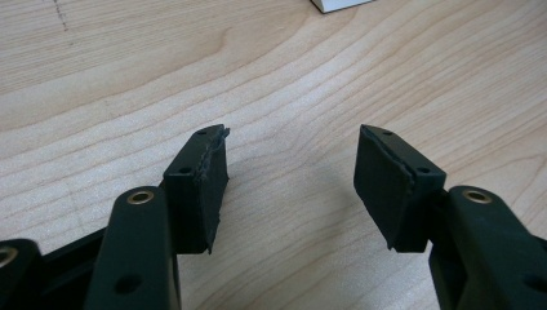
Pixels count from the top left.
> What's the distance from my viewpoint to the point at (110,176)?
0.103 metres.
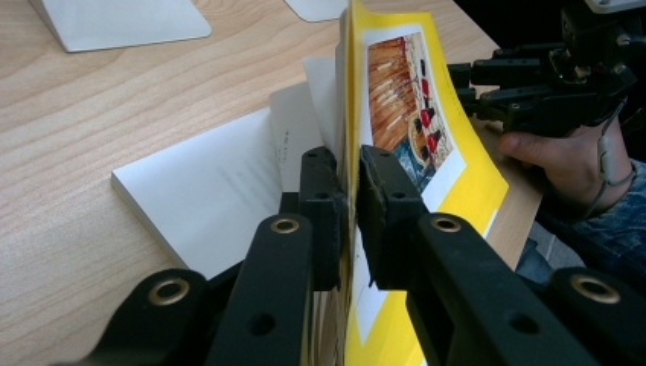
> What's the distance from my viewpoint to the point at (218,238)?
0.145 metres.
